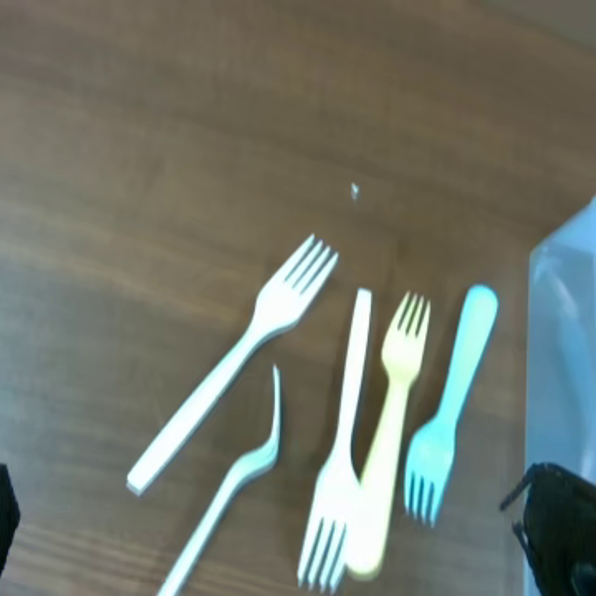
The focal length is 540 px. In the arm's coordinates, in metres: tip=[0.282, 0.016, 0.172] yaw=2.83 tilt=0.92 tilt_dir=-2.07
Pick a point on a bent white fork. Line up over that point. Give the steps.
Bent white fork: pixel (237, 480)
Going straight down, the gripper lands at: (179, 527)
Error right in the image ≈ 0.027 m
Error up in the image ≈ 0.022 m
Image right, in the arm's axes = (cos(yaw), sin(yaw)) = (cos(2.83), sin(2.83)) = (-0.952, 0.307)
Image up, in the arm's axes = (-sin(yaw), cos(yaw)) = (-0.307, -0.952)
Move = error right · image right + error up · image up = 0.027 · (-0.952, 0.307) + 0.022 · (-0.307, -0.952) = (-0.032, -0.013) m
Target = tip + move = (0.282, 0.016) + (-0.032, -0.013) = (0.250, 0.003) m
Length of the move = √((-0.032)² + (-0.013)²) = 0.035 m
Lined up before the move (within 0.02 m)? 0.035 ≥ 0.02, so no
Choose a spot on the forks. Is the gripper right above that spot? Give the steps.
Forks: pixel (393, 413)
Going straight down, the gripper lands at: (179, 527)
Error right in the image ≈ 0.115 m
Error up in the image ≈ 0.061 m
Image right, in the arm's axes = (cos(yaw), sin(yaw)) = (cos(2.83), sin(2.83)) = (-0.952, 0.307)
Image up, in the arm's axes = (-sin(yaw), cos(yaw)) = (-0.307, -0.952)
Move = error right · image right + error up · image up = 0.115 · (-0.952, 0.307) + 0.061 · (-0.307, -0.952) = (-0.128, -0.023) m
Target = tip + move = (0.282, 0.016) + (-0.128, -0.023) = (0.154, -0.007) m
Length of the move = √((-0.128)² + (-0.023)²) = 0.130 m
Lined up (within 0.02 m)? 0.130 ≥ 0.02, so no
